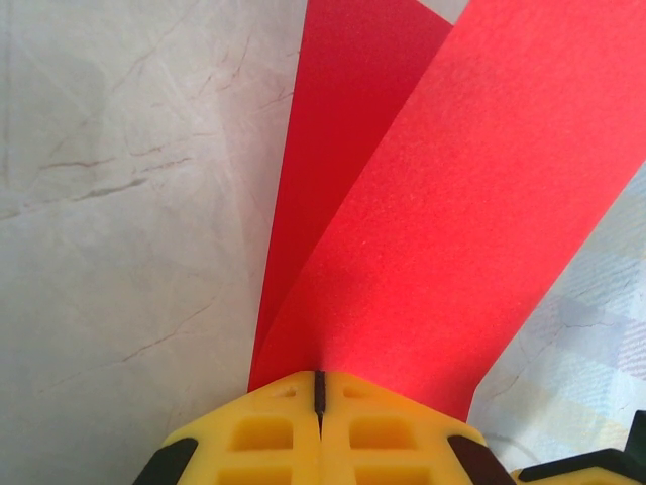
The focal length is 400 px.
Q: Find the distance between the sheet at (445, 231) and the camera. (in centimetres)
A: 10.5 cm
Q: The spot at pixel (497, 418) farther than the spot at pixel (293, 199) by (centimetres)?
A: 9.0 cm
Q: The spot at pixel (497, 70) and the sheet at (445, 231): distance (centimetres)?
A: 4.2 cm
